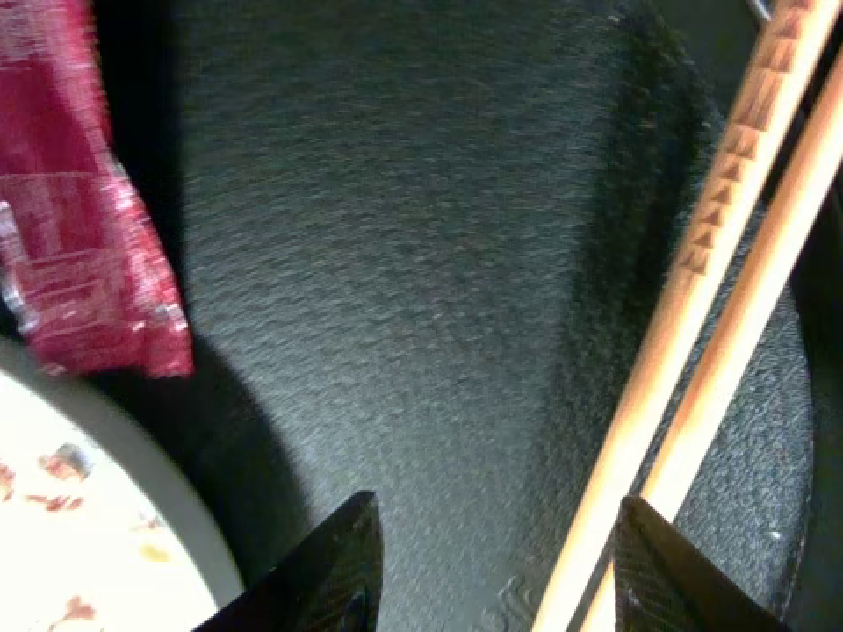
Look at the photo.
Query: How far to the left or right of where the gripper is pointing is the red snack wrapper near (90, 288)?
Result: Left 9.1 centimeters
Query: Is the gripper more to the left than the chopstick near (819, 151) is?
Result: Yep
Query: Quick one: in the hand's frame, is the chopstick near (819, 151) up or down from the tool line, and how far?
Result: Up 5.9 centimeters
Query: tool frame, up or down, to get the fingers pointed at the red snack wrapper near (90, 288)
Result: Up
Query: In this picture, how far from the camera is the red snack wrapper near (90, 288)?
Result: Approximately 12.9 centimeters
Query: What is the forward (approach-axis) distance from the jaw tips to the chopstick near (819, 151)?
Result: Approximately 1.2 centimeters
